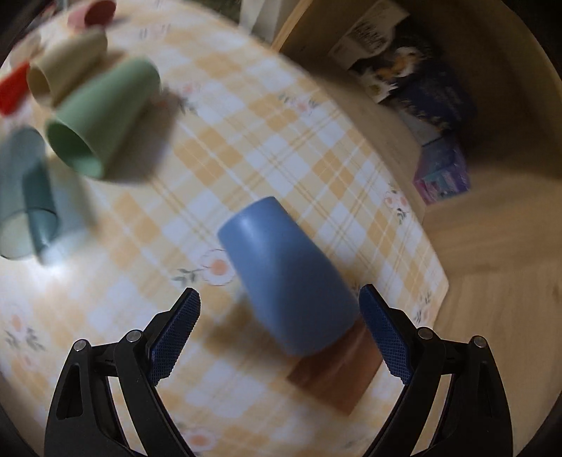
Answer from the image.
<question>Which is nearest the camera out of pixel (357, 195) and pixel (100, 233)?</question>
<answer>Should be pixel (100, 233).</answer>
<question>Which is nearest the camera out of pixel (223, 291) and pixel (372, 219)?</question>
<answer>Should be pixel (223, 291).</answer>
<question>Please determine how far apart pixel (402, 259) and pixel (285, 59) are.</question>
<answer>Approximately 36.3 cm.</answer>
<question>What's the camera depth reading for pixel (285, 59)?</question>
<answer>Depth: 26.8 cm.</answer>
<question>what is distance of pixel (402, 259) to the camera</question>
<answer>Maybe 28.2 cm.</answer>
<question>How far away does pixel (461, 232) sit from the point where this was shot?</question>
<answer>27.5 cm or so.</answer>
